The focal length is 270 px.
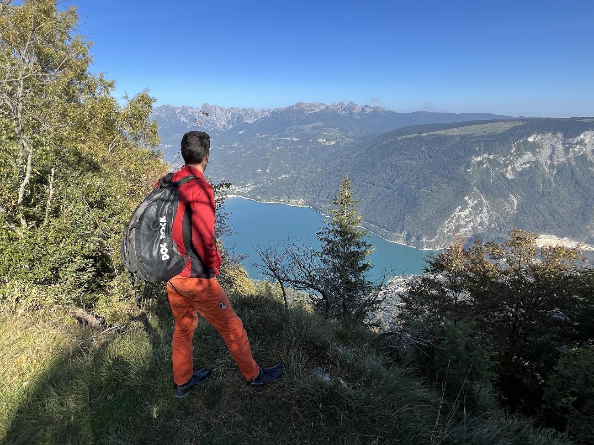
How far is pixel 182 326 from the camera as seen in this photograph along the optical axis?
2336 mm

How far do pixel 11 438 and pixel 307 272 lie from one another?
5.56 m

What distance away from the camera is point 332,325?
4.12 meters

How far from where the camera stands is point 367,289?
6.85 m

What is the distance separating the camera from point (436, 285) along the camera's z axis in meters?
15.3

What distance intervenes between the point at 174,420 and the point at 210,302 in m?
1.02

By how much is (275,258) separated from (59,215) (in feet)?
14.9

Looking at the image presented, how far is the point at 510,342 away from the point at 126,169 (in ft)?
61.4

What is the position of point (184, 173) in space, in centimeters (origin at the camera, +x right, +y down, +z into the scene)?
(-91, -40, 222)

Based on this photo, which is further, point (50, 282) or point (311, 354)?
point (50, 282)

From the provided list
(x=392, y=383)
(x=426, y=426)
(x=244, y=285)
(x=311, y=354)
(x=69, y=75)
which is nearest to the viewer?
(x=426, y=426)

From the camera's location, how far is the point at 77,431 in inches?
84.1

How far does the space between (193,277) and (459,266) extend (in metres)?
17.5

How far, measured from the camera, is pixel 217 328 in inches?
91.2

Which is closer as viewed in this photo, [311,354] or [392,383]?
[392,383]

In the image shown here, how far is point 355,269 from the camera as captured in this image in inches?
588

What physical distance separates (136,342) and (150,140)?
15.6 metres

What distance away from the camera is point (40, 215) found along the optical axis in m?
5.40

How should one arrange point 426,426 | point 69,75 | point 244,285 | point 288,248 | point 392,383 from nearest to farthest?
1. point 426,426
2. point 392,383
3. point 288,248
4. point 69,75
5. point 244,285

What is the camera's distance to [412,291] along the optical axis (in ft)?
51.2

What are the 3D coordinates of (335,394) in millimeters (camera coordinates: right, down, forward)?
(335, 1489, 2359)

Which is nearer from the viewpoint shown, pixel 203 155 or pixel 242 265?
pixel 203 155

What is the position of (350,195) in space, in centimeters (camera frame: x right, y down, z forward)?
(382, -196, 1952)
